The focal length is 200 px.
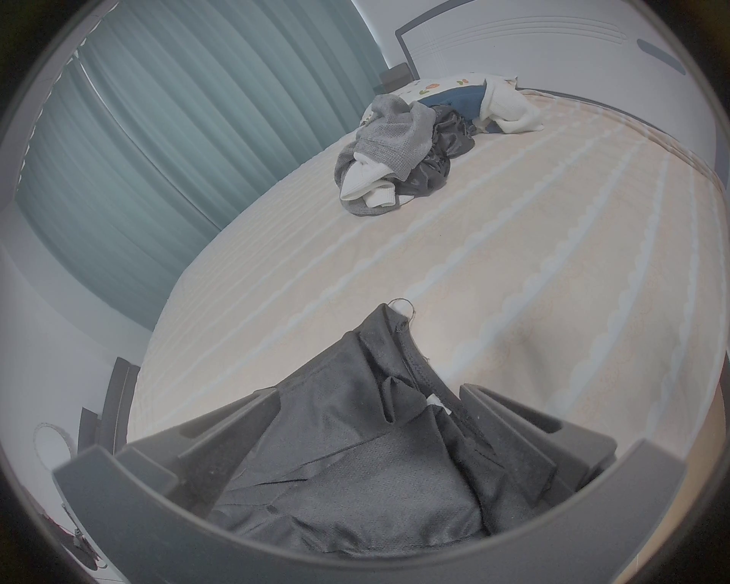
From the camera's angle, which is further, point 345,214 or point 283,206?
point 283,206

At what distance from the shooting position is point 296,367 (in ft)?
0.665

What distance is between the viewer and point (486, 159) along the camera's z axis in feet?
0.858

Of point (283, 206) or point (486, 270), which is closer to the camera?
point (486, 270)

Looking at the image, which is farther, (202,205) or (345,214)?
(202,205)

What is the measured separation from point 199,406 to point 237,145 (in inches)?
58.36

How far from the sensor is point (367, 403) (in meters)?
0.136

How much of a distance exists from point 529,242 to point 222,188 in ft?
5.447

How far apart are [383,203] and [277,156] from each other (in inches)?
52.31

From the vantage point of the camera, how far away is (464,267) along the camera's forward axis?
0.591 ft

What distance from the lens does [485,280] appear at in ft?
0.533

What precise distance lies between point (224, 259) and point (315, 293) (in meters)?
0.548

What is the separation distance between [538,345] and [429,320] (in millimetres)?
90

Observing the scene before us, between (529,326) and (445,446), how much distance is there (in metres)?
0.108

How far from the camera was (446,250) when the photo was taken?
201 millimetres

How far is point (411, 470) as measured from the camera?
9.7 cm

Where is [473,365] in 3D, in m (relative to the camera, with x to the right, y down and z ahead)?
(0.082, 0.055, 0.132)

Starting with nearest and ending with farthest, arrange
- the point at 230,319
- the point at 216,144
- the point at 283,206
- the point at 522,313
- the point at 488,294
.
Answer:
1. the point at 522,313
2. the point at 488,294
3. the point at 230,319
4. the point at 283,206
5. the point at 216,144

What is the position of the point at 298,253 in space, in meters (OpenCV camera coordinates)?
(-0.118, -0.070, 0.340)

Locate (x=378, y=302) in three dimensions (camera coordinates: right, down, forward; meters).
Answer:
(0.015, 0.010, 0.204)

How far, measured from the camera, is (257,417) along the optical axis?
6.7 centimetres

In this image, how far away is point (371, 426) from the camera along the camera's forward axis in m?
0.125

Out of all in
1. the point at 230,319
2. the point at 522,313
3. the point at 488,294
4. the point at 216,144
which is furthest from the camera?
the point at 216,144
